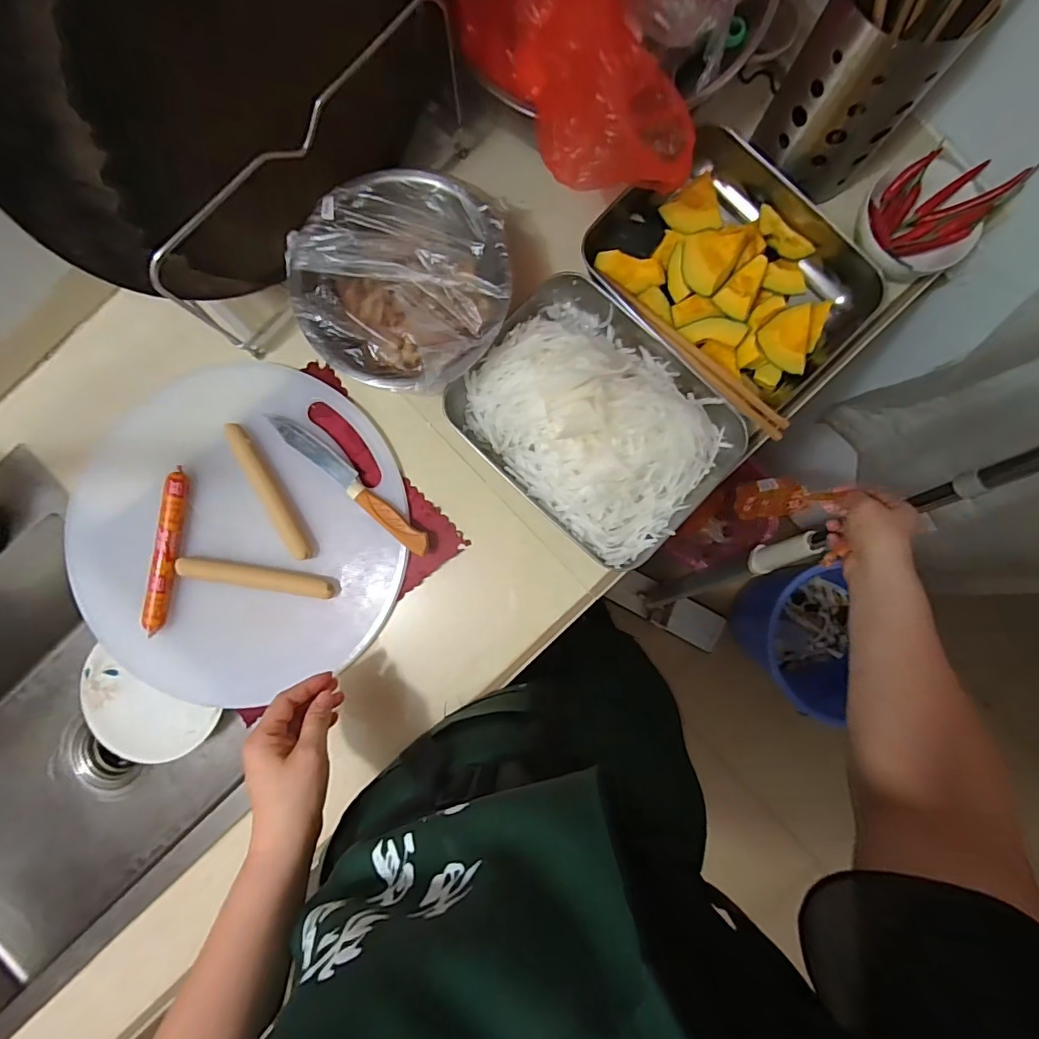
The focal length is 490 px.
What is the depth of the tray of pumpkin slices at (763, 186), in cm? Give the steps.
Endpoints: (619, 196), (814, 380)
True size ≈ 26.9 cm
Apparent size = √((814 - 619)² + (380 - 196)²) = 268 px
Distance from the camera = focal length × true size / apparent size = 490 × 26.9 / 268 = 49.2 cm
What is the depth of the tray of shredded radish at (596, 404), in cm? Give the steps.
Endpoints: (502, 332), (694, 510)
True size ≈ 25.2 cm
Apparent size = √((694 - 502)² + (510 - 332)²) = 262 px
Distance from the camera = focal length × true size / apparent size = 490 × 25.2 / 262 = 47.1 cm
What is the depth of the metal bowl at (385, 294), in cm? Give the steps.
Endpoints: (286, 281), (512, 281)
True size ≈ 21.6 cm
Apparent size = 512 - 286 = 226 px
Distance from the camera = focal length × true size / apparent size = 490 × 21.6 / 226 = 46.8 cm
